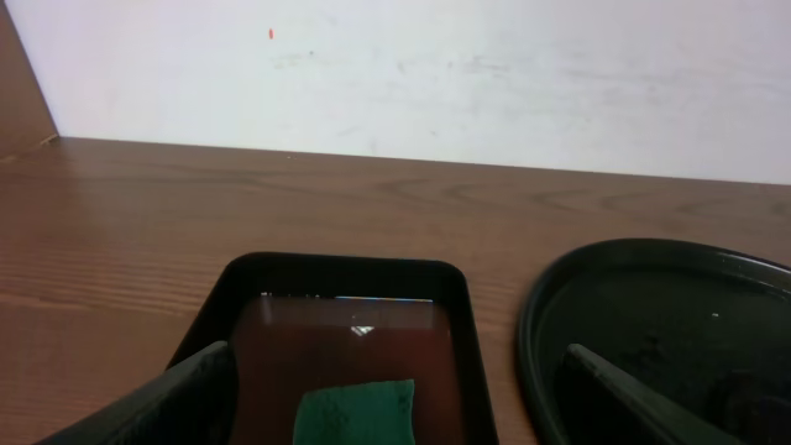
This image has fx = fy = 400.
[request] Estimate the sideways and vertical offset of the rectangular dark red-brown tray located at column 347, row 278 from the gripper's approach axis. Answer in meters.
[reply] The sideways and vertical offset from the gripper's axis to the rectangular dark red-brown tray located at column 347, row 278 is 0.042 meters to the left and 0.114 meters down.
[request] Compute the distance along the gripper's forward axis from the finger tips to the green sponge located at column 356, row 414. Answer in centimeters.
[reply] Along the gripper's pointing direction, the green sponge located at column 356, row 414 lies ahead of the fingertips by 8.2 centimeters.
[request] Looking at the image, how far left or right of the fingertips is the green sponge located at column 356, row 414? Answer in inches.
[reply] Laterally, the green sponge located at column 356, row 414 lies away from the gripper tips by 0.9 inches to the left.
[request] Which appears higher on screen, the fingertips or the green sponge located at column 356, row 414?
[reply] The fingertips are higher in the photo.
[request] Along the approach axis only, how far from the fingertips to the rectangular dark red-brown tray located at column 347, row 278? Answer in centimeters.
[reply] Counting only the direction the gripper points, the rectangular dark red-brown tray located at column 347, row 278 is ahead of the jaw tips by 20.6 centimeters.
